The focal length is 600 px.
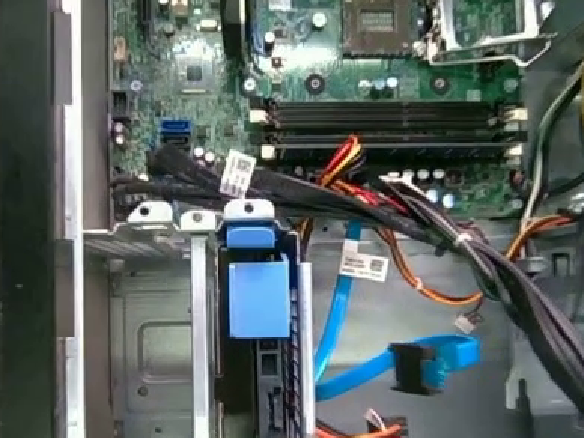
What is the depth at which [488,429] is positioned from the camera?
361mm

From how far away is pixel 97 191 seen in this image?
304mm

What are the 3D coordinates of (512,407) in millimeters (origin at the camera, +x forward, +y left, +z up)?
(306, -114, -97)

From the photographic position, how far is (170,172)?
29.8 cm

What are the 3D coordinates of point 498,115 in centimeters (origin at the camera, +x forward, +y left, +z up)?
(35.7, -11.9, 5.9)

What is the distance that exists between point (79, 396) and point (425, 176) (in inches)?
9.19

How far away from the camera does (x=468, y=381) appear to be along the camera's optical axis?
364mm

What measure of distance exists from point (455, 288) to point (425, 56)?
14.0cm

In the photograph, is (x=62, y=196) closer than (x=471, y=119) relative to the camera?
Yes

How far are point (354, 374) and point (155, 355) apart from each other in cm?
14.1

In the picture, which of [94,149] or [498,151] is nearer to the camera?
[94,149]

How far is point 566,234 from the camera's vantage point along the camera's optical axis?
31.2 centimetres

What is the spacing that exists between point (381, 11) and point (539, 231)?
15.8 cm

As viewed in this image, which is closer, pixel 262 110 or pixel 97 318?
pixel 97 318

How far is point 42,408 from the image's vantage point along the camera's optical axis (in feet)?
0.58

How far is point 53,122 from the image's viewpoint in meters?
0.19

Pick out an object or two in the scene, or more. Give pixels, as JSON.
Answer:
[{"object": "blue disk wire", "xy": [434, 368]}]

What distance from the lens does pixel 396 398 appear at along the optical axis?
360 mm
